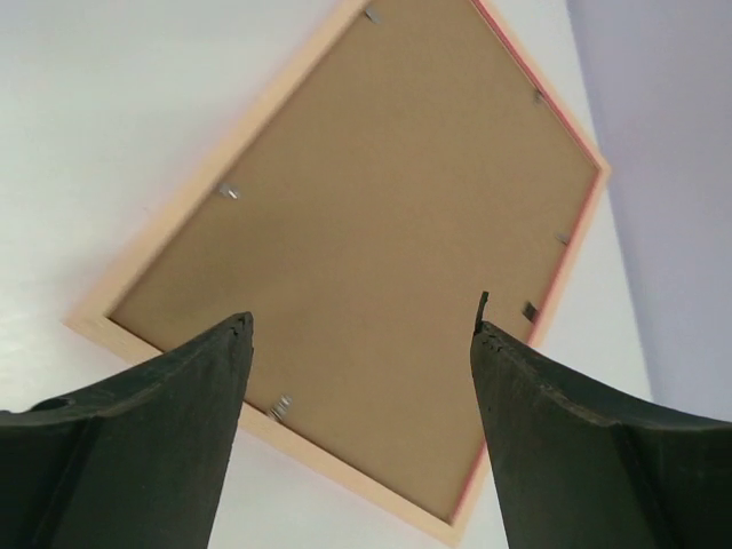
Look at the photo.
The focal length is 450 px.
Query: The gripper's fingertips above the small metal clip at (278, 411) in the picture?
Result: yes
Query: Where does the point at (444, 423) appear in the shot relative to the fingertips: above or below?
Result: below
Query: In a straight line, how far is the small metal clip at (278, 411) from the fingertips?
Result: 177 millimetres
